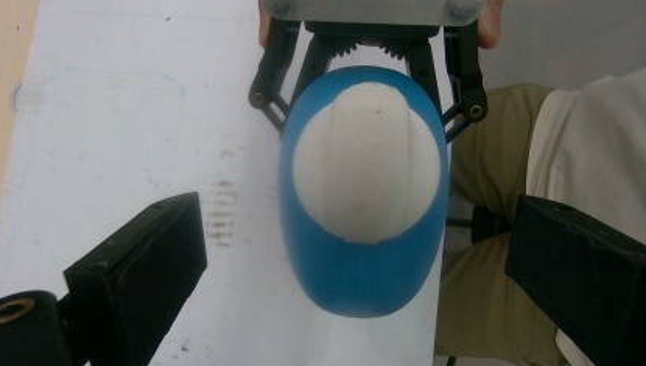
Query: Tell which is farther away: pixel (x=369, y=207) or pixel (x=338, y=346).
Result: pixel (x=338, y=346)
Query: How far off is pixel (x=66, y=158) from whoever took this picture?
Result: 38.5 cm
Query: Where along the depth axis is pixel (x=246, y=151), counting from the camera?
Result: 37.3 cm
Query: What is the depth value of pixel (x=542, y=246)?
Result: 8.0 cm
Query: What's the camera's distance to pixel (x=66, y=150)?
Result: 38.6 cm
